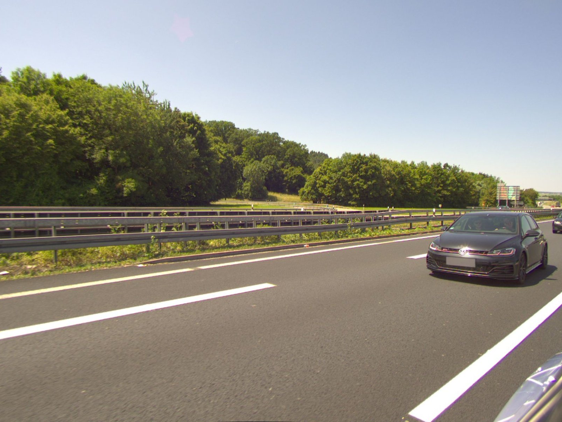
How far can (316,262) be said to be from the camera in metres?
9.74

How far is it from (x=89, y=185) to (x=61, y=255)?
29495 millimetres

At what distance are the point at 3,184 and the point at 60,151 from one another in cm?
606

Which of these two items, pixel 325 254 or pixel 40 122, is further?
pixel 40 122

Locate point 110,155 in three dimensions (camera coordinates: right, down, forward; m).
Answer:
(-18.29, -5.70, 36.12)

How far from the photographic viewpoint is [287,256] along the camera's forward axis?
10.9 meters

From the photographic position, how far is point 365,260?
10024 mm

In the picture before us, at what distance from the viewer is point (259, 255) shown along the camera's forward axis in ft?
36.1

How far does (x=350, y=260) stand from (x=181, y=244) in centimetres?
535

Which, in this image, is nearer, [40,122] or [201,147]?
[40,122]

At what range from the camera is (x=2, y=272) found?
26.5 feet

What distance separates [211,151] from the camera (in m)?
54.2

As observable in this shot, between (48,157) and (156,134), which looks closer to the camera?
(48,157)

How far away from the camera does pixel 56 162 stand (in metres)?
33.6

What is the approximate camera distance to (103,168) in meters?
38.4

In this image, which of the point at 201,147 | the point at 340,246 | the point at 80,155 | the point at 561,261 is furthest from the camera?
the point at 201,147

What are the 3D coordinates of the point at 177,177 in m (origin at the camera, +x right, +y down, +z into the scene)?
(-13.80, -4.26, 45.74)

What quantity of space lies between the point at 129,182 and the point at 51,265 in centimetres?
2945

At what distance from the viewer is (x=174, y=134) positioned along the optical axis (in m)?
44.2

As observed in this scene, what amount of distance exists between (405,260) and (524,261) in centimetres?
292

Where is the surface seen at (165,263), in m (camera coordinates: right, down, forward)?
(-3.18, 1.38, 9.41)

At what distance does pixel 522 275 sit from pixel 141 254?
29.3 feet

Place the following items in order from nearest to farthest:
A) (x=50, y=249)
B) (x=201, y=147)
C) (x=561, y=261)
(x=50, y=249) → (x=561, y=261) → (x=201, y=147)
